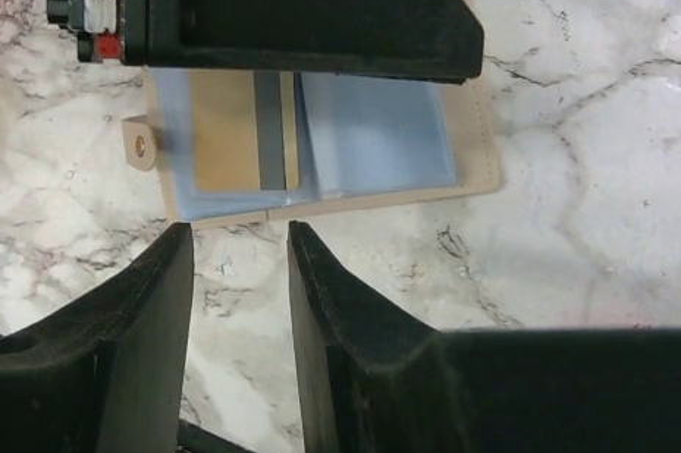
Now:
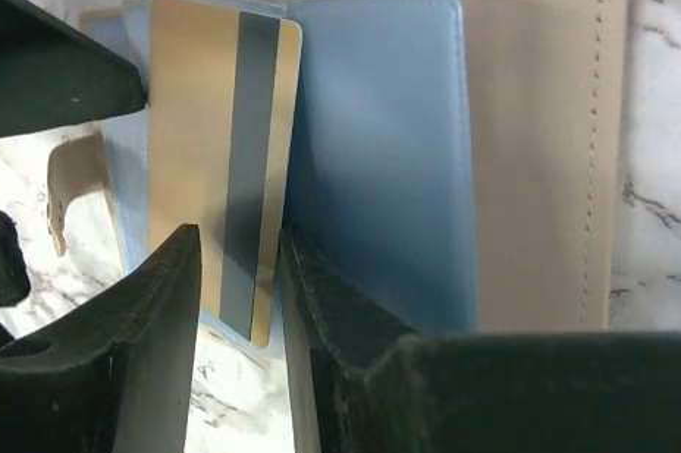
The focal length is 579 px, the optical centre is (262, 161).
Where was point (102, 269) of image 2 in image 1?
[128, 218]
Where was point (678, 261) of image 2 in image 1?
[505, 82]
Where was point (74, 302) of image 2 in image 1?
[89, 263]
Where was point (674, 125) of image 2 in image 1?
[495, 21]
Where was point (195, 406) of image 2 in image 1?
[211, 307]
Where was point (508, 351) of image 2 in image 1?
on the gripper
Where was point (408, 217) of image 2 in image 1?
[378, 93]
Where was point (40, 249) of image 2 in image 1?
[57, 225]
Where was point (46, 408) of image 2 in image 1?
on the gripper
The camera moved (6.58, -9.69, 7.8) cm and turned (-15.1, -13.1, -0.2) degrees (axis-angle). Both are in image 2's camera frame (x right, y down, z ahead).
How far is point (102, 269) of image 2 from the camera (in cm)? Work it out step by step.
Same point in image 1: (128, 218)
Lens distortion: small
Corrected for the turn = (128, 218) rotated by (15.1, 13.1, 0.2) degrees = (263, 64)
Disparity in y = 64 − 269 = -205 px
Pixels from centre = 64 − 161 = -97 px
Depth = (focal length × move down − pixels from centre × move ahead) / disparity = (579 × (-9.69) − (-97) × 7.8) / (-205) = (-5610.51 − (-756.6)) / (-205) = -4853.91 / (-205) = 23.7 cm
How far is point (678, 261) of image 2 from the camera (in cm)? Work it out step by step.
Same point in image 1: (505, 82)
Lens distortion: too large to triangulate
Depth ≈ 9.5 cm
